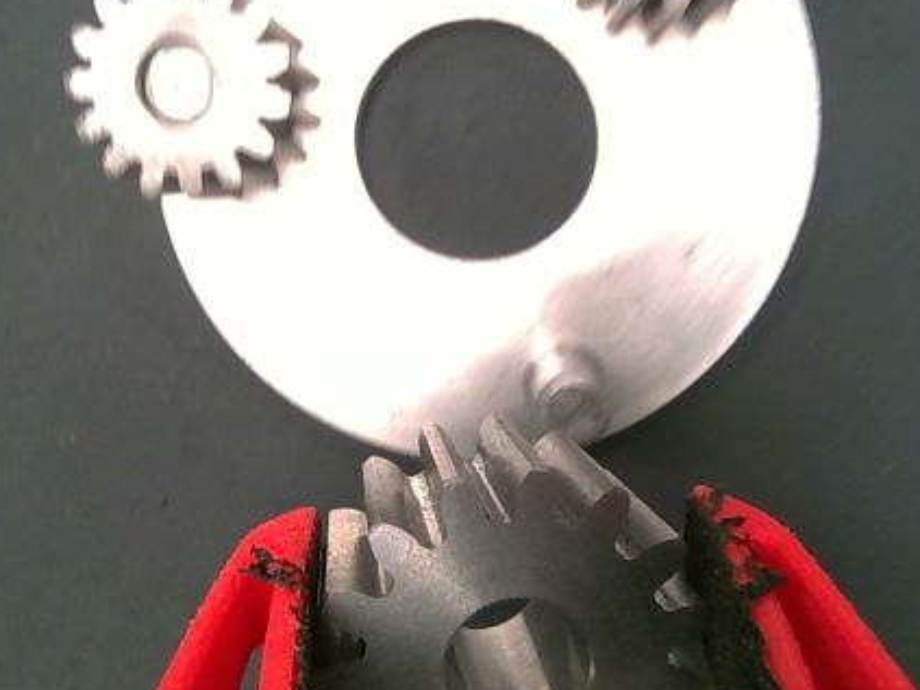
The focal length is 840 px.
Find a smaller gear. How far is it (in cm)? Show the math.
Position in the image: (188, 79)
Edges: (92, 26), (280, 156)
Size in pixels = √((280 - 92)² + (156 - 26)²) = 229 px
Physical size ≈ 4.0 cm
Depth = focal length × physical size / size in pixels = 840 × 4.0 / 229 = 14.7 cm
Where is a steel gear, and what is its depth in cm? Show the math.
Position in the image: (540, 634)
Edges: (321, 633), (699, 622)
Size in pixels = √((699 - 321)² + (633 - 622)²) = 378 px
Physical size ≈ 3.9 cm
Depth = focal length × physical size / size in pixels = 840 × 3.9 / 378 = 8.7 cm
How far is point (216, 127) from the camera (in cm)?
14.7
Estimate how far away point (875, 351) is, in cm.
17.8
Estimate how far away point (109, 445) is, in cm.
19.0
